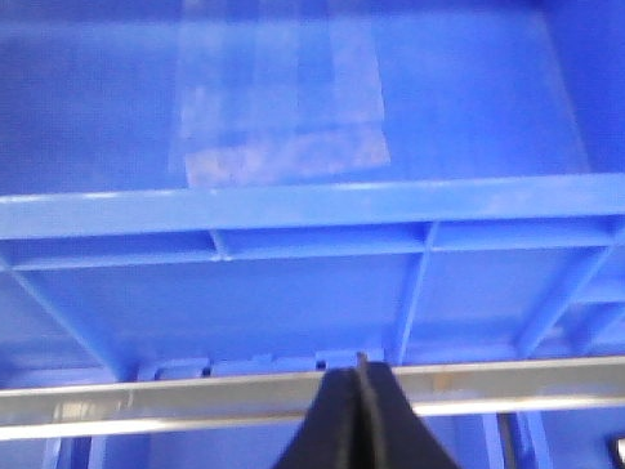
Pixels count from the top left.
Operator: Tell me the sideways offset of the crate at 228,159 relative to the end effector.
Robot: left 7.3 cm
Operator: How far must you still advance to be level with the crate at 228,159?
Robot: roughly 27.5 cm
